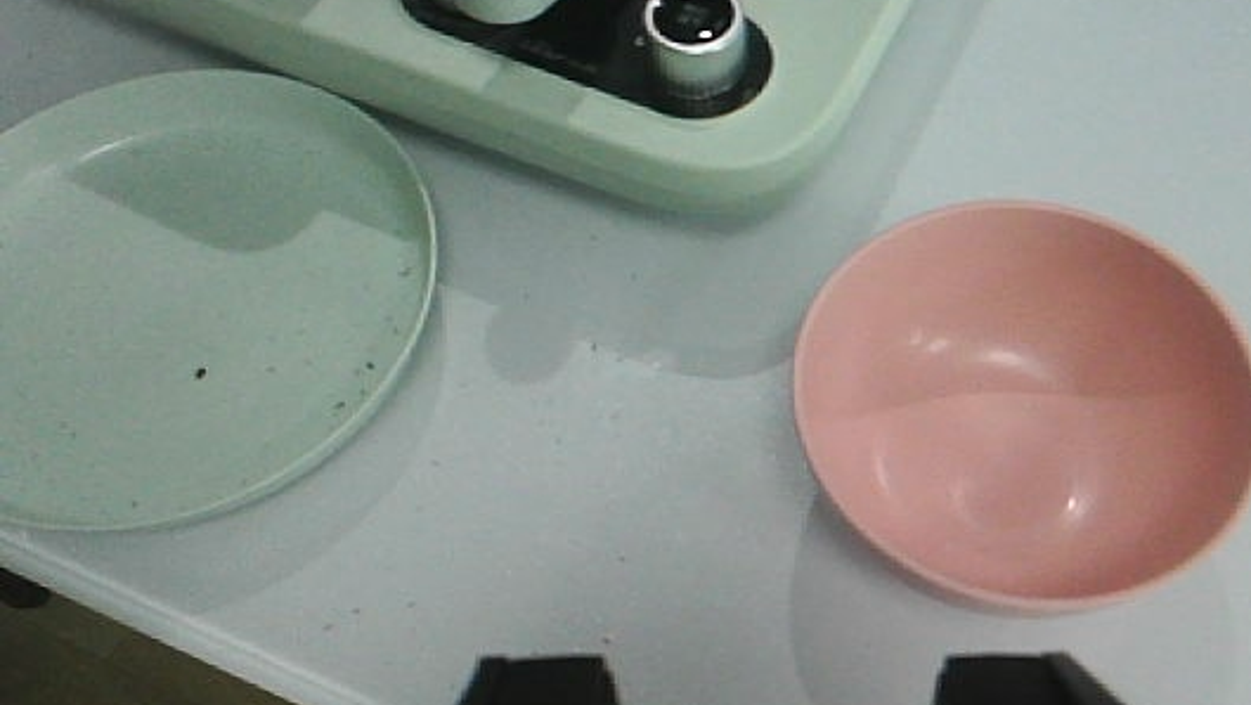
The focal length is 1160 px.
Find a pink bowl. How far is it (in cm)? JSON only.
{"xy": [1027, 396], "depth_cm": 38.3}
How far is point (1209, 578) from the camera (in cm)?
36.7
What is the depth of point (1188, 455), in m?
0.349
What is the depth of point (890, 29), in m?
0.410
